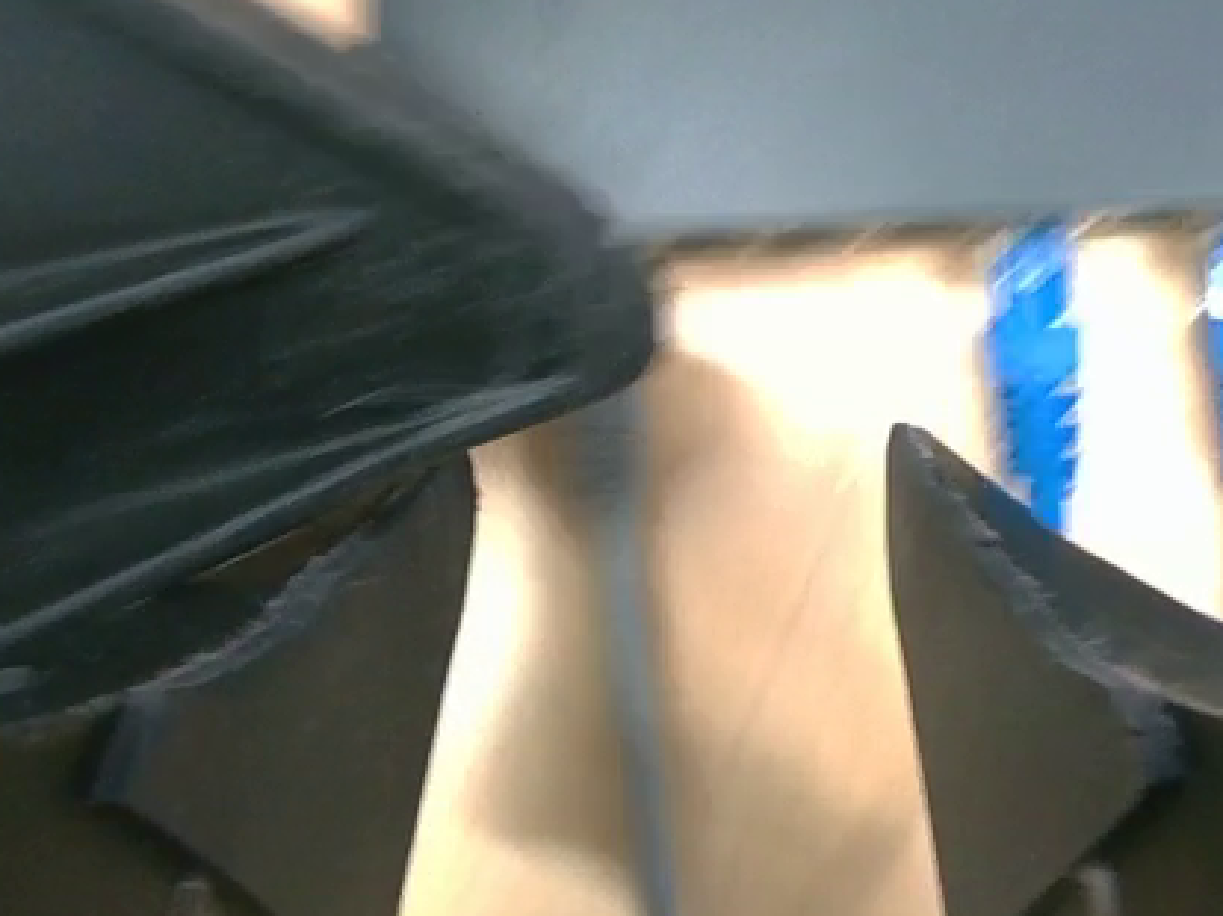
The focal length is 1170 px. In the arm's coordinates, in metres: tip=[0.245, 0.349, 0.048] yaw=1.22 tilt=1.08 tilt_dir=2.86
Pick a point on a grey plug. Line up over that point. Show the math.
Grey plug: at (618, 483)
Where the gripper would land: (699, 473)
Gap right in the image ≈ -0.012 m
Gap up in the image ≈ -0.002 m
Image right, in the arm's axes = (cos(yaw), sin(yaw)) = (cos(1.22), sin(1.22)) = (0.344, 0.939)
Image up, in the arm's axes = (-sin(yaw), cos(yaw)) = (-0.939, 0.344)
Move = gap right × image right + gap up × image up = -0.012 × (0.344, 0.939) + (-0.002) × (-0.939, 0.344) = (-0.002, -0.012) m
New position = tip + move = (0.245, 0.349) + (-0.002, -0.012) = (0.243, 0.337) m
Length of the move = √((-0.002)² + (-0.012)²) = 0.012 m
Lined up before moving (within 0.02 m)? 0.012 < 0.02, so yes
